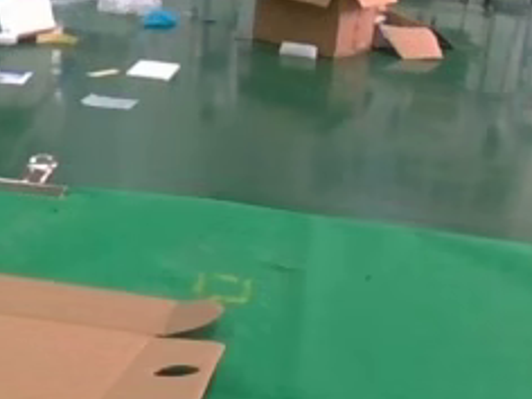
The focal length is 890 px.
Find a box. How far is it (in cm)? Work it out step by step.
Position in the image: (307, 5)
Opposite edges: (256, 3), (375, 17)
Size in the image = √((375 - 256)² + (17 - 3)²) = 120 px
Physical size ≈ 57.2 cm
Distance from the camera = focal length × physical size / size in the image = 890 × 57.2 / 120 = 424.2 cm
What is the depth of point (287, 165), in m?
2.984
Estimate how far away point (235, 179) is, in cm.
283.7
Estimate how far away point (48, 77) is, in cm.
350.4
